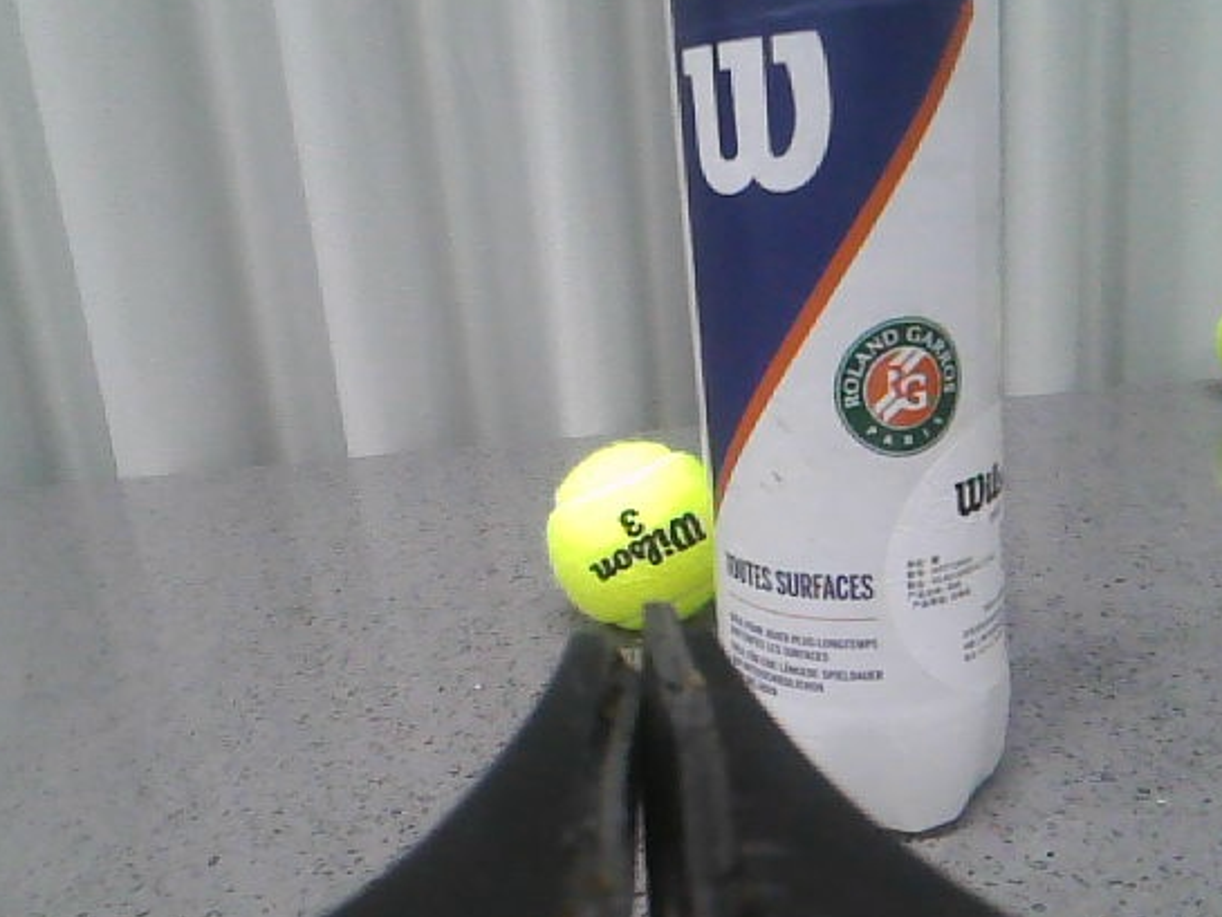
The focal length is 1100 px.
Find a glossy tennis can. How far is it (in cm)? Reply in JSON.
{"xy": [837, 86], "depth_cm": 21.9}
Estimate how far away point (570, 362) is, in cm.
67.0
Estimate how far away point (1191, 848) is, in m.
0.259
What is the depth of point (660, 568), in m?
0.372
